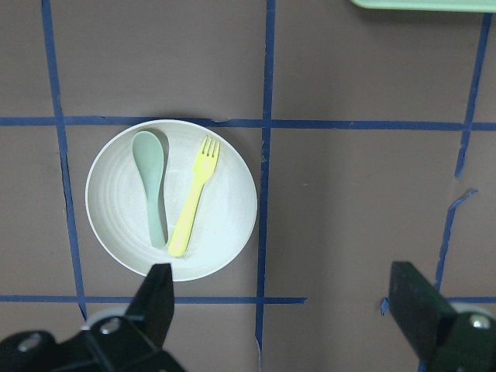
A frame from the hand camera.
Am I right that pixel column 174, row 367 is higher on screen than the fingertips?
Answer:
no
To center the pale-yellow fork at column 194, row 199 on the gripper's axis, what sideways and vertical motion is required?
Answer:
3.6 in to the left; 1.4 in down
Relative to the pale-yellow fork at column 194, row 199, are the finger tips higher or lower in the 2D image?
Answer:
lower
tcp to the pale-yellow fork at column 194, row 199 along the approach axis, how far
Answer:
~10.9 in
